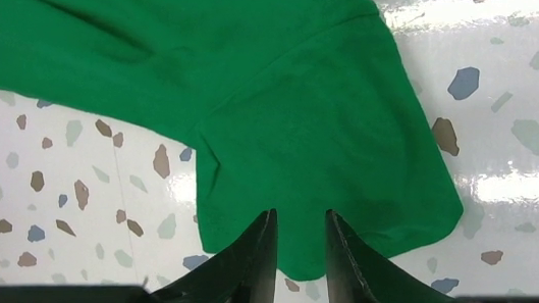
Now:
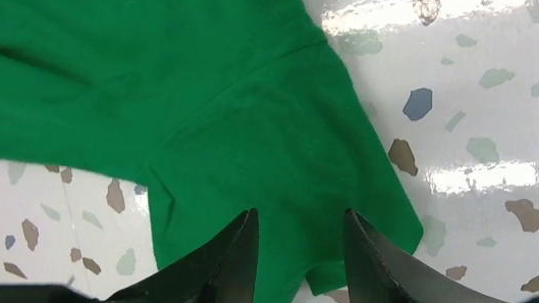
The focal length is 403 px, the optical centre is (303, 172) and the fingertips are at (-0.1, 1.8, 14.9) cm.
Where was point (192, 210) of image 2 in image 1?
[237, 175]
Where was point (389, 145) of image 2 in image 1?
[432, 123]
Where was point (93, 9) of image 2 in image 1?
out of view
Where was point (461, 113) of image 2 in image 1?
[507, 94]
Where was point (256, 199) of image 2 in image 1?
[303, 167]
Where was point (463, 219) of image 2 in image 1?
[503, 203]
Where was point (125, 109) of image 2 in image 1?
[183, 75]
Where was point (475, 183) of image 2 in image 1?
[518, 166]
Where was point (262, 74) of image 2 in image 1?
[318, 41]
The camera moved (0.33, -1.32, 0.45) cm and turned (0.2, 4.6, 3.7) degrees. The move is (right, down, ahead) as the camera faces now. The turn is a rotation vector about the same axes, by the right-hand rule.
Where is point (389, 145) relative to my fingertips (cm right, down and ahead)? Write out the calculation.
In image 1: (432, 123)
Lens distortion: small
With the camera's turn undone = (432, 123) rotated by (-0.2, -4.6, -3.7) degrees = (394, 118)
Parallax in y = 118 - 145 = -27 px
Pixels from centre = 118 - 172 = -54 px
Depth = (focal length * move down - pixels from centre * move ahead) / parallax = (403 * (-1.32) - (-54) * 0.45) / (-27) = (-531.96 - (-24.3)) / (-27) = -507.66 / (-27) = 18.8 cm
Right of the camera = (x - centre x) * depth / focal length = (389 - 303) * 18.8 / 403 = 4.0 cm
Down from the camera = (y - centre y) * depth / focal length = (145 - 172) * 18.8 / 403 = -1.3 cm
Offset = (right, down, depth) - fingertips = (4.0, -1.3, 18.8) - (-0.1, 1.8, 14.9) = (4.1, -3.1, 3.9) cm
Is that point where the fingertips would close? no
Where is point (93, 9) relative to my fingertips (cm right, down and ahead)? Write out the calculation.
In image 1: out of view, so can't triangulate
Depth by eye ≈ 19.8 cm
Right of the camera ≈ -10.5 cm
Down from the camera ≈ -8.1 cm
Offset = (right, down, depth) - fingertips = (-10.5, -8.1, 19.8) - (-0.1, 1.8, 14.9) = (-10.4, -9.9, 4.9) cm
Is that point where the fingertips would close? no
